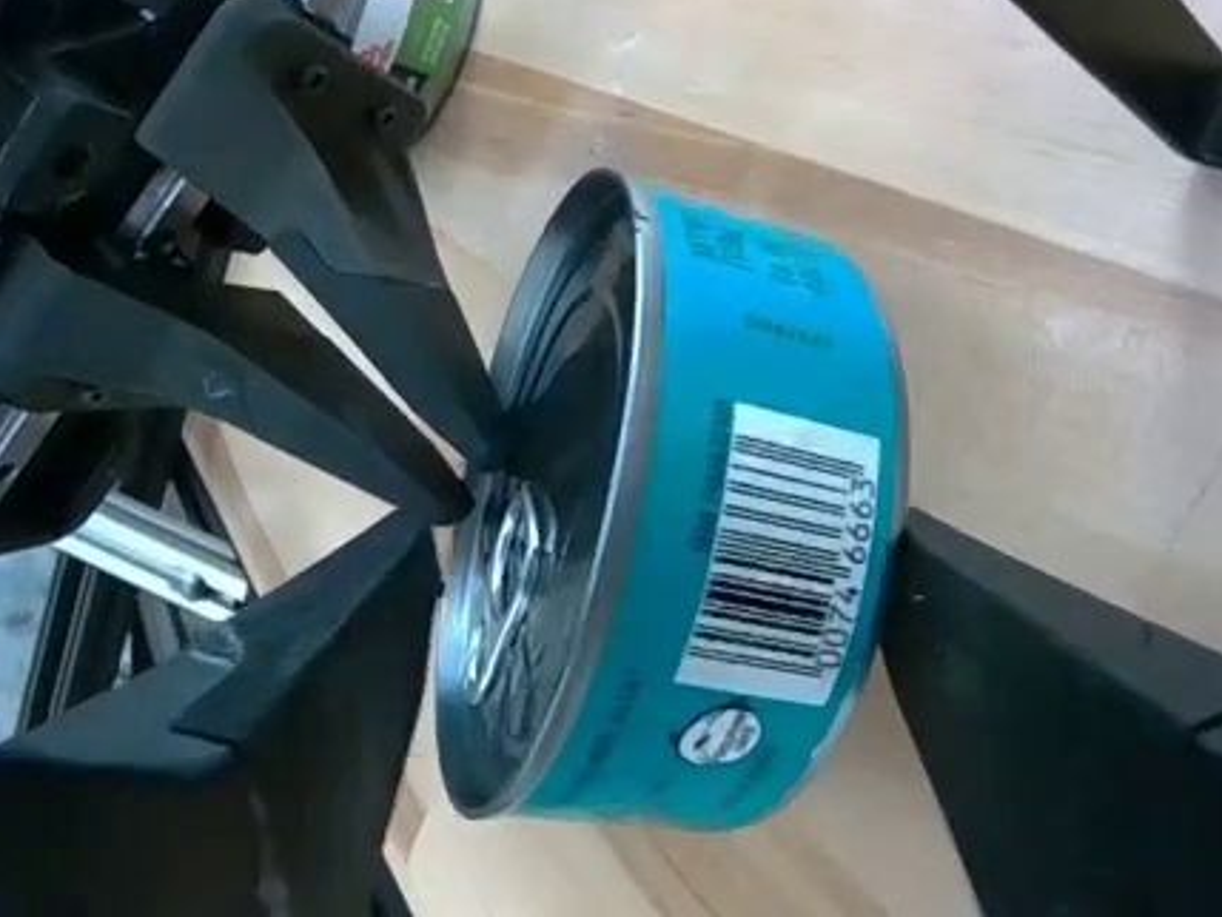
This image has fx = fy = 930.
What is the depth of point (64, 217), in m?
0.163
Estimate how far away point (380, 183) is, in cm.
15.9
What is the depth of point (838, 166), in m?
0.149
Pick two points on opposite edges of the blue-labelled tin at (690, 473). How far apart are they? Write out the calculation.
Actual span ≈ 7.0 cm
Edge pixels: (620, 817), (743, 220)
Span in pixels = √((743 − 620)² + (817 − 220)²) = 610 px
